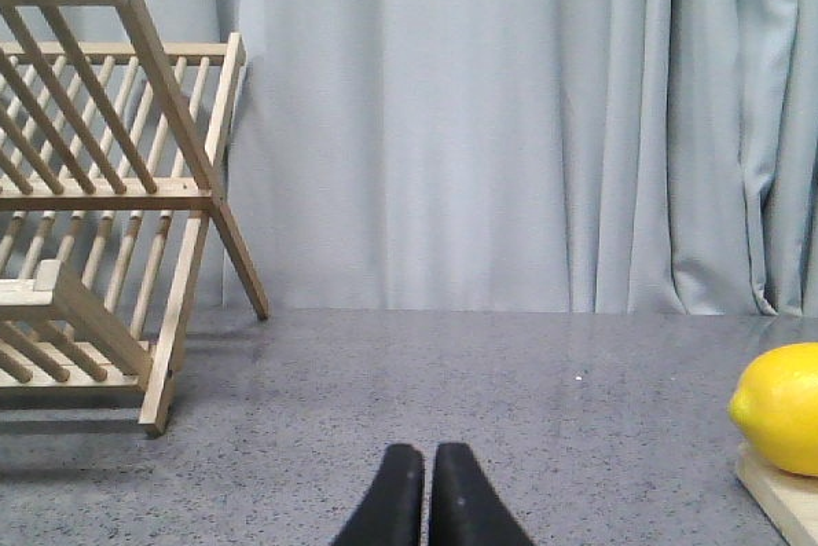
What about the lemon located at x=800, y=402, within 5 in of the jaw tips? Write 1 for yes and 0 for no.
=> 0
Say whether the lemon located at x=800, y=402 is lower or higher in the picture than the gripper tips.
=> higher
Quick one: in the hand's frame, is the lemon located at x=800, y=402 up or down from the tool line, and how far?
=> down by 3.3 in
